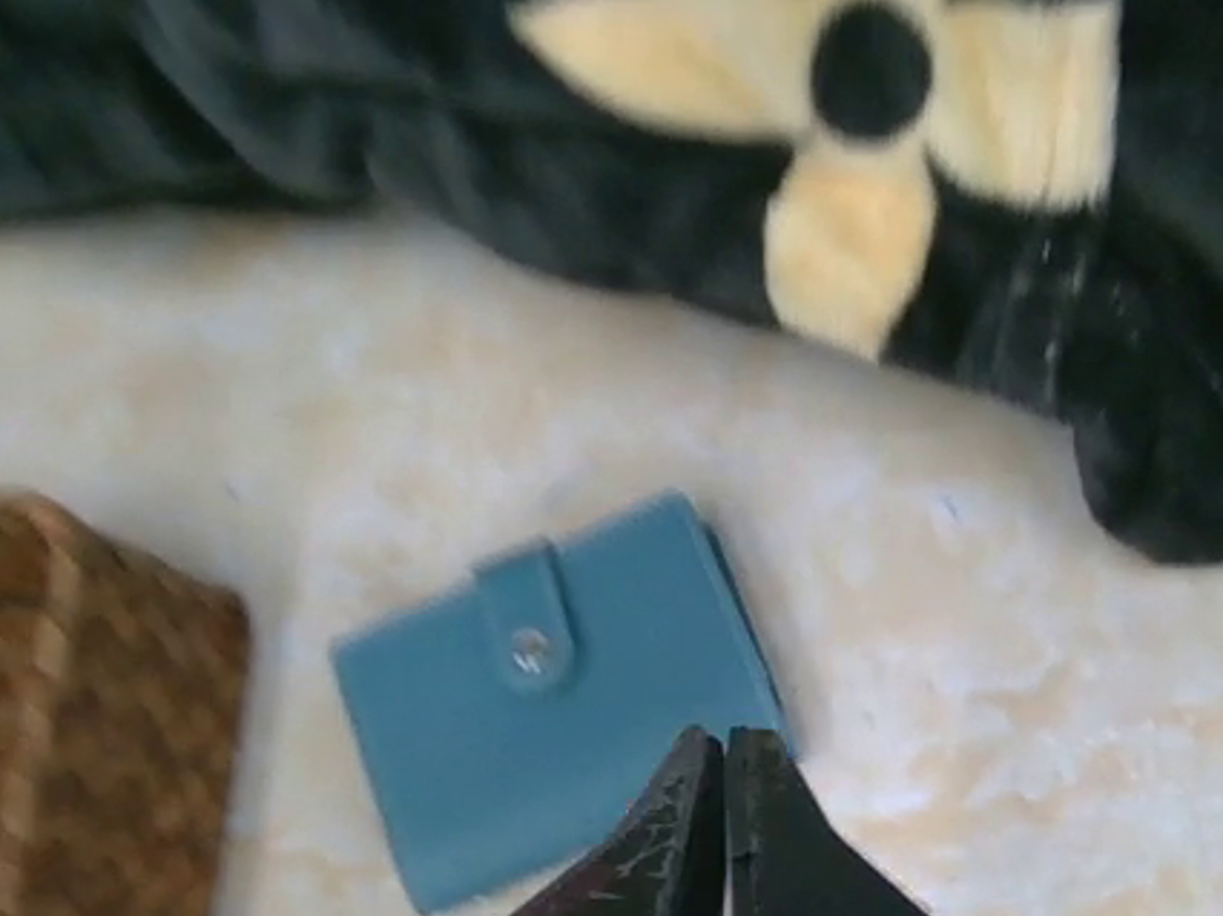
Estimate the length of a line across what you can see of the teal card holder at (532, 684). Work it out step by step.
Physical size ≈ 10.4 cm
Edge pixels: (369, 779), (745, 615)
Size in pixels = sqrt((745 - 369)^2 + (779 - 615)^2) = 410 px
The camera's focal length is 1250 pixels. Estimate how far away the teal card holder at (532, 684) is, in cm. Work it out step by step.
Distance = focal length * physical size / size in pixels = 1250 * 10.4 / 410 = 31.7 cm
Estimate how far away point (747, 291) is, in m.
0.278
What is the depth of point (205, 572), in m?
0.362
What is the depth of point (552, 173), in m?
0.279
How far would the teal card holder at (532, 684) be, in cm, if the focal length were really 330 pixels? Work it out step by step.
Distance = focal length * physical size / size in pixels = 330 * 10.4 / 410 = 8.4 cm
